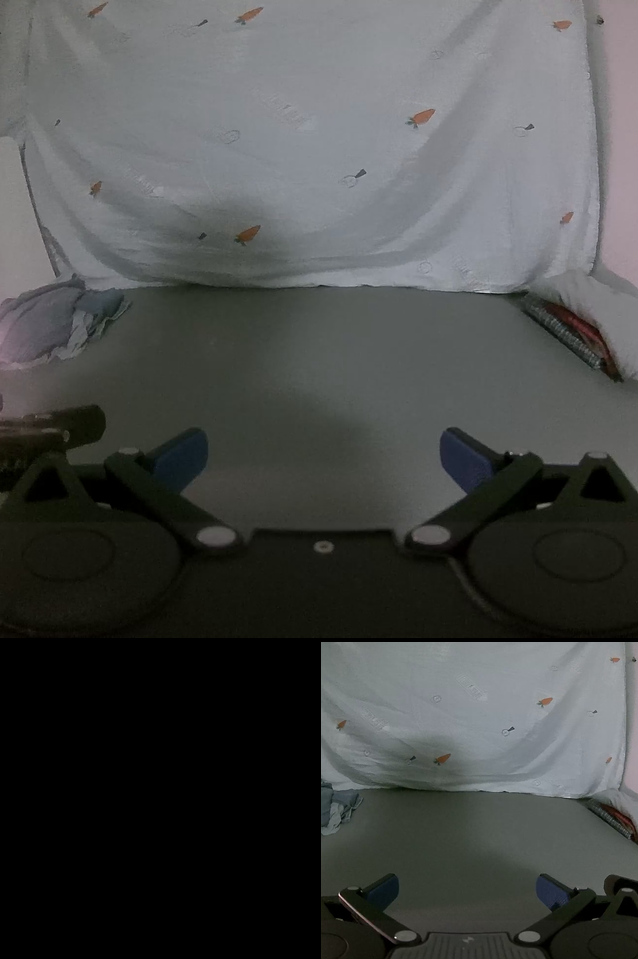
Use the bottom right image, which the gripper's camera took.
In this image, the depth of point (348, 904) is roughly 2.7 in.
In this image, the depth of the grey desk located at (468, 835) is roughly 25.0 in.
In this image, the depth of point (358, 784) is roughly 33.1 in.
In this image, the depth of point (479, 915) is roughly 15.0 in.
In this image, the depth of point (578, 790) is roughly 38.3 in.
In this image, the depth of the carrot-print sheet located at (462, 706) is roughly 30.3 in.
